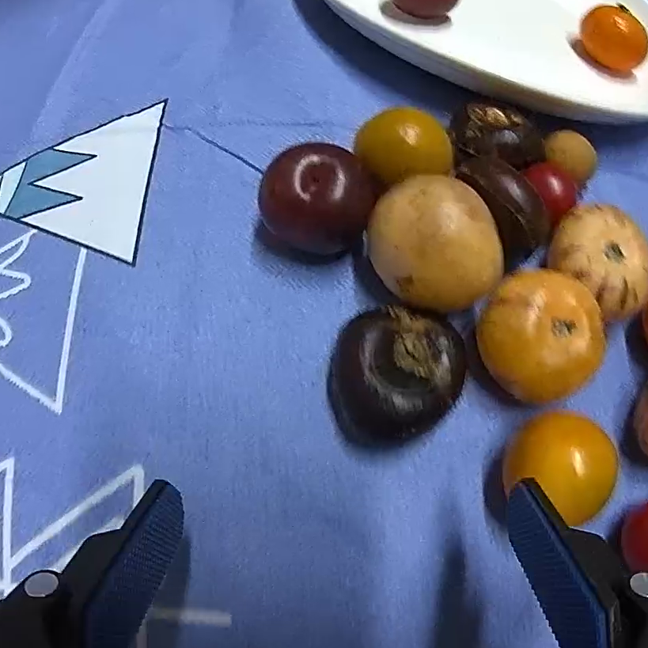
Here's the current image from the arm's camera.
line length the dark brown fruit @ (315, 201) to the tan fruit @ (433, 247): 4.1 centimeters.
true distance the yellow fruit @ (562, 451) to the white plate @ (509, 36): 24.2 centimeters.
the dark brown fruit @ (315, 201) real width: 3.8 centimeters.
the white plate vs the dark brown fruit @ (315, 201) nearer: The dark brown fruit.
true width of the tan fruit @ (433, 247): 4.0 centimeters.
depth at the yellow fruit @ (562, 451): 12.9 centimeters.
